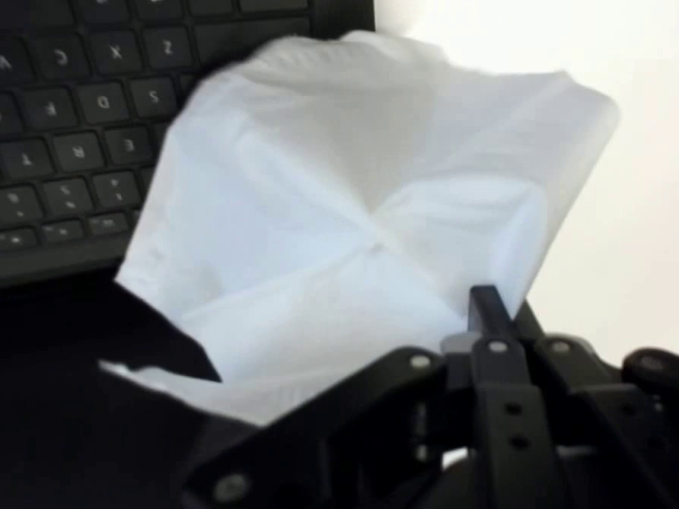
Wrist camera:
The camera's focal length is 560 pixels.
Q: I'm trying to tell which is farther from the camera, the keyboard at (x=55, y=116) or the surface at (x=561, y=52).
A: the surface at (x=561, y=52)
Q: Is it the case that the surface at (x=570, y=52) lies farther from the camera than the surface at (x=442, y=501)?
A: yes
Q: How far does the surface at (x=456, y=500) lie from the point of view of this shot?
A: ~8.3 centimeters
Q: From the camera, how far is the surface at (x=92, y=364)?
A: ~28.8 centimeters
